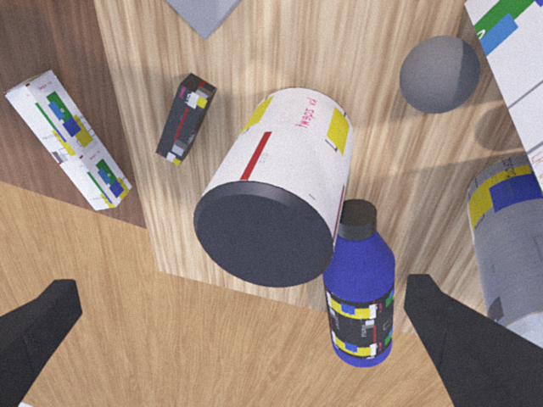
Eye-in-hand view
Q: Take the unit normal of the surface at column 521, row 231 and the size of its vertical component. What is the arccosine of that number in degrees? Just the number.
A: 90
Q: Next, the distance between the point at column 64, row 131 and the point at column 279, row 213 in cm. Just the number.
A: 21.4
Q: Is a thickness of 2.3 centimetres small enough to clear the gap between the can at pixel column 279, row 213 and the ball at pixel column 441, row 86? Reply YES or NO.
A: YES
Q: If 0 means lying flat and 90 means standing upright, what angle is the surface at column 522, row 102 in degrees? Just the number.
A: 90
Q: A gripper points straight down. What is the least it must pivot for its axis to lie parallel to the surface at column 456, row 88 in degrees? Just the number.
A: 68
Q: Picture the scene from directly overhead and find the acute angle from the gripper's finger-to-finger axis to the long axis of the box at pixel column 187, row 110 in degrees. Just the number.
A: 62
